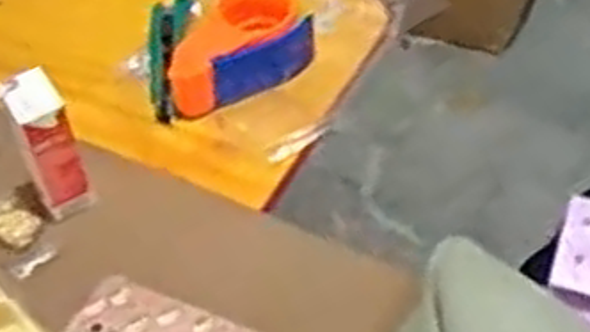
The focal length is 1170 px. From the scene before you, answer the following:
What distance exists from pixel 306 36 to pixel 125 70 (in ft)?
0.571

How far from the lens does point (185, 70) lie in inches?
41.28

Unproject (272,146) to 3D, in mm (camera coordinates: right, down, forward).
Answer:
(-20, -18, 1049)

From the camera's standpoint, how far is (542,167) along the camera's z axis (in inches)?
68.98

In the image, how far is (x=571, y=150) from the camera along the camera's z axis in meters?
1.750

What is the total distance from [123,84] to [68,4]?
129mm

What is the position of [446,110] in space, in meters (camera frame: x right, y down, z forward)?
(0.238, -0.086, 1.821)

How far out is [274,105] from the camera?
1.083 m

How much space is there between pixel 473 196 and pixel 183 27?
2.492ft

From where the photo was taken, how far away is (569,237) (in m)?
1.040

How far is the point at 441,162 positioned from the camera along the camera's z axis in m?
1.763

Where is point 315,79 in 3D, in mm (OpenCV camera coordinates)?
(19, -82, 1092)

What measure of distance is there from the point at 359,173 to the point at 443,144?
142 millimetres

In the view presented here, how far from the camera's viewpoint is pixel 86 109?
3.533ft

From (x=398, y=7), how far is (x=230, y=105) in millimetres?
198

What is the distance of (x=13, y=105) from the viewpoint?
0.926 metres

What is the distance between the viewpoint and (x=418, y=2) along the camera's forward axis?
114.5 centimetres

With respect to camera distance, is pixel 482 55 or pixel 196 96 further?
pixel 482 55

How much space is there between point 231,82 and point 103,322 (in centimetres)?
26.5
